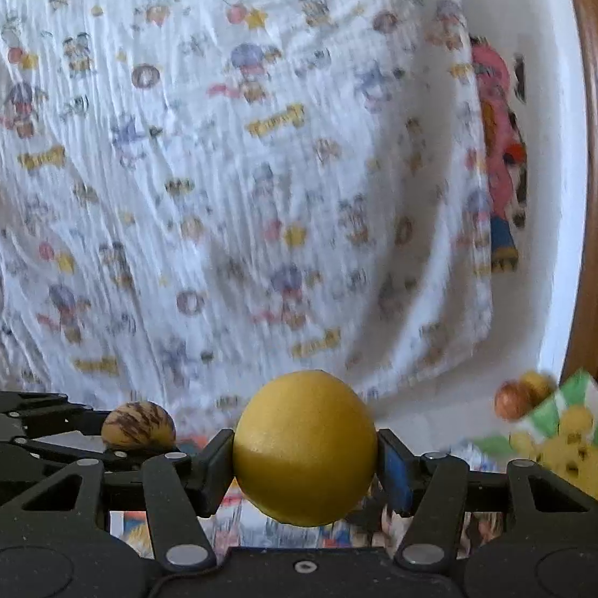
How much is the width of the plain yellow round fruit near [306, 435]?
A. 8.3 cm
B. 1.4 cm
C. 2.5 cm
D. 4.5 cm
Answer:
D
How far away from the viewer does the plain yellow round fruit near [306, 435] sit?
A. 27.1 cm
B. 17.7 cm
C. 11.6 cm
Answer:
C
